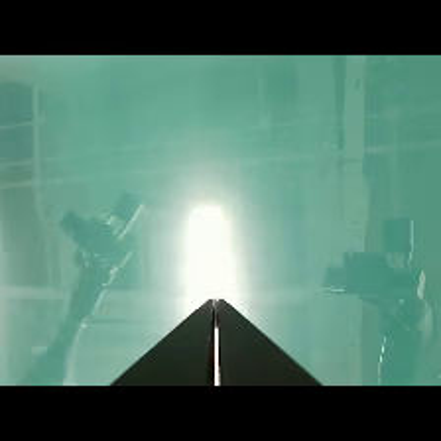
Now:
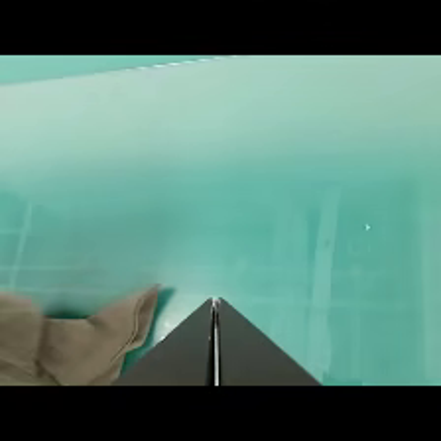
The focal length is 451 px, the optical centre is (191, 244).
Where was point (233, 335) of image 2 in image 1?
on the gripper
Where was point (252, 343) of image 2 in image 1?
on the gripper
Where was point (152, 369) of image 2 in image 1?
on the gripper
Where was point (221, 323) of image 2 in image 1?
on the gripper
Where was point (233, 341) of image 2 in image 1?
on the gripper
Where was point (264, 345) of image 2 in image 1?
on the gripper
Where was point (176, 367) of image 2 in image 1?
on the gripper
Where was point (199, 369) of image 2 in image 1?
on the gripper
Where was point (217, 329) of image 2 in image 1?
on the gripper
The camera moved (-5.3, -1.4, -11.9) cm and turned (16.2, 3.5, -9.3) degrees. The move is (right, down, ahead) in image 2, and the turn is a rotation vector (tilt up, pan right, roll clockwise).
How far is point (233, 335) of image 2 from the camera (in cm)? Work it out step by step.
In image 1: it moves with the camera, so can't triangulate
Estimated depth ~ 13.2 cm
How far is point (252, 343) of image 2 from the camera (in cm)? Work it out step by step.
In image 1: it moves with the camera, so can't triangulate
Estimated depth ~ 12.6 cm
